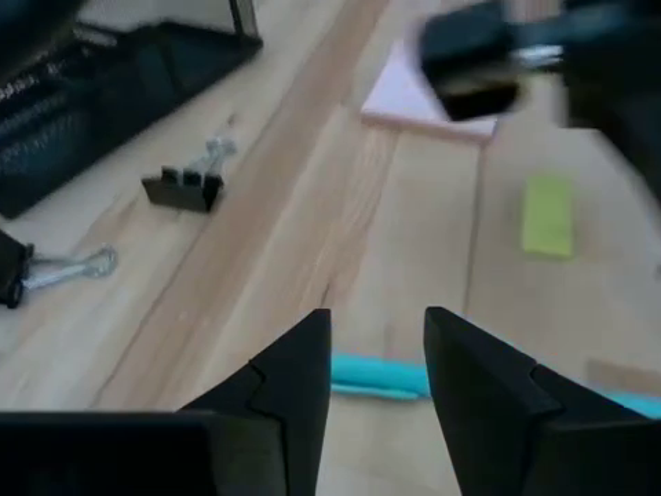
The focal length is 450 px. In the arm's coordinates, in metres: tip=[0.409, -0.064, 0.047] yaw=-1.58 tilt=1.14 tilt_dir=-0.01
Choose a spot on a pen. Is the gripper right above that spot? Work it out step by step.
Pen: at (378, 375)
Where the gripper would land: (373, 421)
Error right in the picture ≈ 0.002 m
Error up in the picture ≈ 0.013 m
Picture right, in the arm's axes = (cos(yaw), sin(yaw)) = (cos(-1.58), sin(-1.58)) = (-0.009, -1.000)
Picture up, in the arm's axes = (-sin(yaw), cos(yaw)) = (1.000, -0.009)
Move = error right × picture right + error up × picture up = 0.002 × (-0.009, -1.000) + 0.013 × (1.000, -0.009) = (0.013, -0.002) m
Goal = tip + move = (0.409, -0.064) + (0.013, -0.002) = (0.422, -0.066) m
Length of the move = √(0.013² + (-0.002)²) = 0.013 m
Lined up (within 0.02 m)? 0.013 < 0.02, so yes
